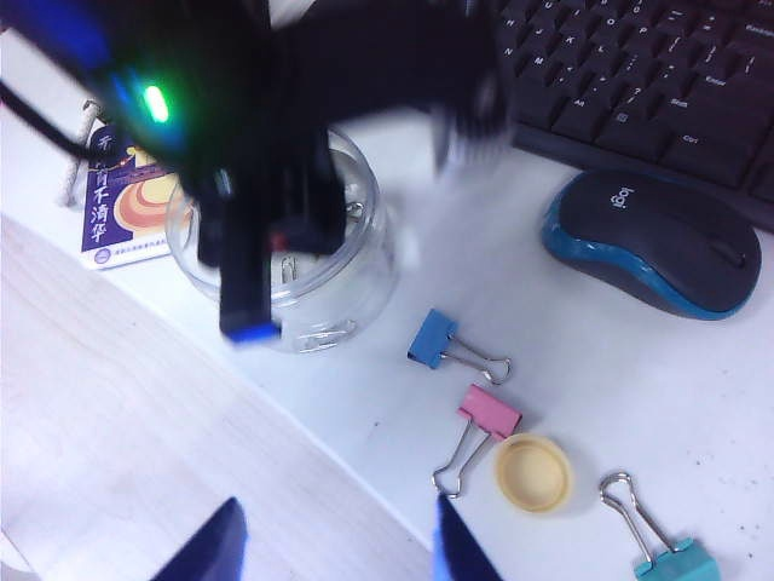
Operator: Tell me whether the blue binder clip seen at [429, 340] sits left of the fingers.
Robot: Nope
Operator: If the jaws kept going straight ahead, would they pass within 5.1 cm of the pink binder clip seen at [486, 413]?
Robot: Nope
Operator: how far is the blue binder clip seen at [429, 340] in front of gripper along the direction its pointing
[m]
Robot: Looking down the gripper's axis, the fingertips are behind the blue binder clip seen at [429, 340] by 0.153 m.
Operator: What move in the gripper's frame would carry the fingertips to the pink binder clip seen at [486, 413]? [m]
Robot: The fingertips will meet the pink binder clip seen at [486, 413] after a gripper-frame move of 0.048 m to the right, 0.095 m down and 0.120 m forward.
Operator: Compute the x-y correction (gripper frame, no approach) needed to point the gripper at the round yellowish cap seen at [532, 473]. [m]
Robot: To center the round yellowish cap seen at [532, 473] on the tool axis, the gripper moves 0.066 m to the right and 0.109 m down.
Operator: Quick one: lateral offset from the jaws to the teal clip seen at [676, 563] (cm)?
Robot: The lateral move that lines the hand up with the teal clip seen at [676, 563] is 11.5 cm to the right.
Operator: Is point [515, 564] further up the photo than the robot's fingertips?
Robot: Nope.
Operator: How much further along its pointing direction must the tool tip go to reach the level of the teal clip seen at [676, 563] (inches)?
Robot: Depth-wise, along the approach, the teal clip seen at [676, 563] lies in front of the fingers by 2.5 in.
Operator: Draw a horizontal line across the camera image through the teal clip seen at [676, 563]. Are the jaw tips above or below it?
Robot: The jaw tips appear above the teal clip seen at [676, 563] in the camera image.
